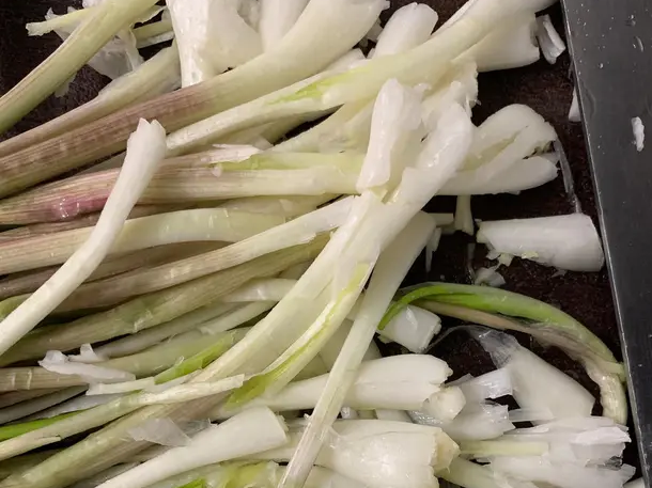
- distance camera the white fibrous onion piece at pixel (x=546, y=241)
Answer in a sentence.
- The distance from the camera to the white fibrous onion piece at pixel (x=546, y=241) is 33.8 centimetres.
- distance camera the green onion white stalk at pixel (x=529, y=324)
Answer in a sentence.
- The distance from the camera to the green onion white stalk at pixel (x=529, y=324) is 33.4 centimetres.
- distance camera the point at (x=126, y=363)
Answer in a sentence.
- The distance from the camera to the point at (x=126, y=363) is 32.5 centimetres.
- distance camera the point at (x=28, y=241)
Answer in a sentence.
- The distance from the camera to the point at (x=28, y=241) is 31.7 centimetres.
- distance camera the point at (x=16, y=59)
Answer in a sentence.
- The distance from the camera to the point at (x=16, y=59) is 35.7 centimetres.
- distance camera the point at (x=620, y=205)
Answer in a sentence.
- The distance from the camera to the point at (x=620, y=205) is 33.1 centimetres.
